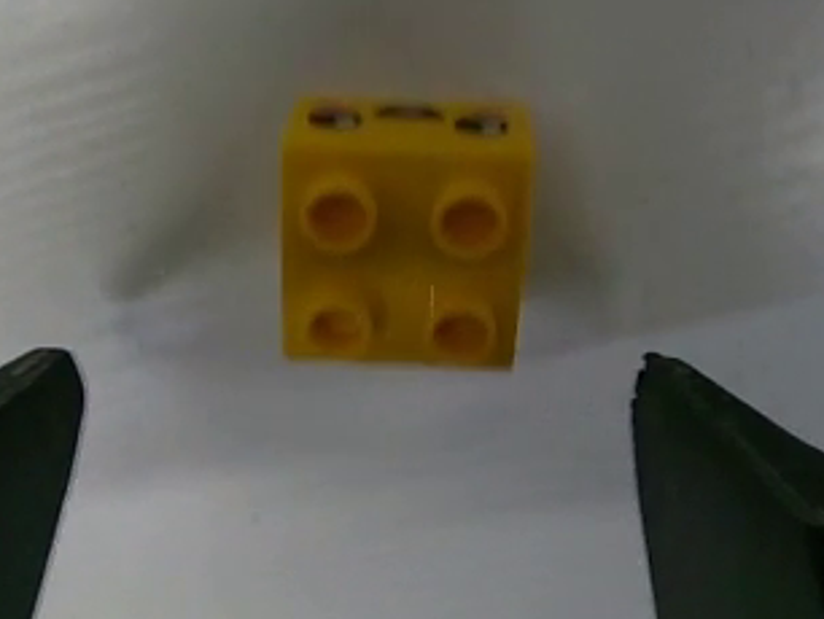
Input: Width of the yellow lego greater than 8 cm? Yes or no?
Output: No
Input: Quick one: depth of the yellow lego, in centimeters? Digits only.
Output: 13.1
